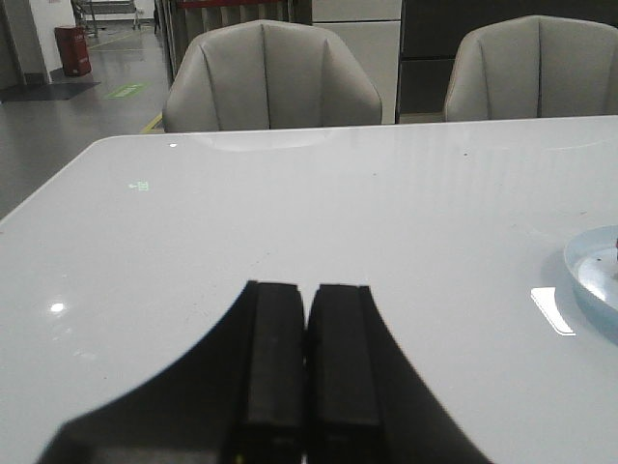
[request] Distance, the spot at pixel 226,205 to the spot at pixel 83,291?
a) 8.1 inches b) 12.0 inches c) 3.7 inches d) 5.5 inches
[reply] a)
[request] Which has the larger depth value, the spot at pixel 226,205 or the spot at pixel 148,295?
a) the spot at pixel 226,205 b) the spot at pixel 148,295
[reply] a)
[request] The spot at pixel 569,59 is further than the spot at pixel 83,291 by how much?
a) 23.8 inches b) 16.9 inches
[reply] a)
